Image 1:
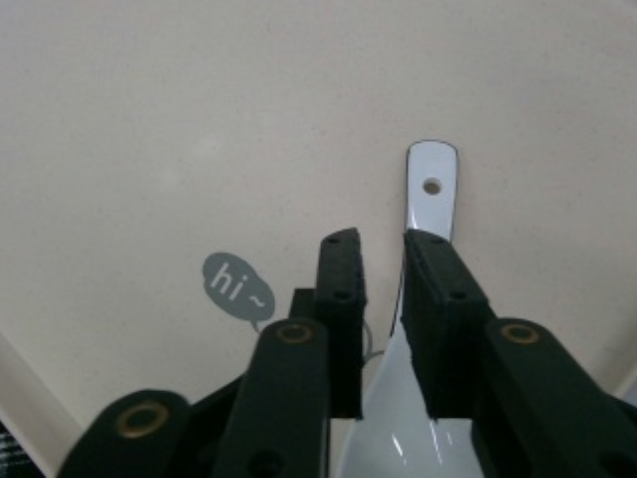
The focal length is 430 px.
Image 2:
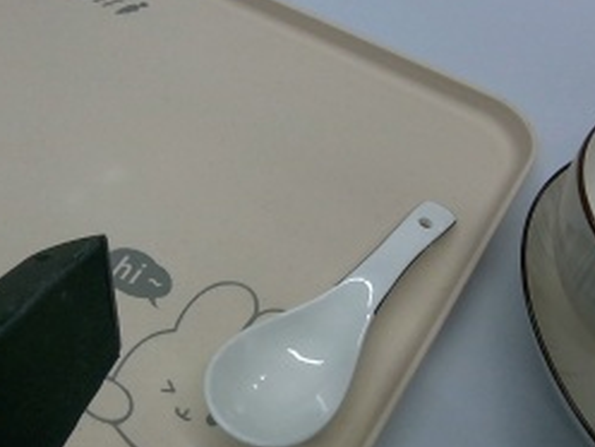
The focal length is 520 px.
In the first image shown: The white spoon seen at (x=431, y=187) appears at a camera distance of 0.15 m.
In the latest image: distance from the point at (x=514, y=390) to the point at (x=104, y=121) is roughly 0.22 m
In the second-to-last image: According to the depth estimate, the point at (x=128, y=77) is 0.18 m from the camera.
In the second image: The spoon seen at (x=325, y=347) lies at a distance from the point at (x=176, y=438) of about 0.06 m.
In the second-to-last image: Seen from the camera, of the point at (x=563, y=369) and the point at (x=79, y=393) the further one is the point at (x=79, y=393).
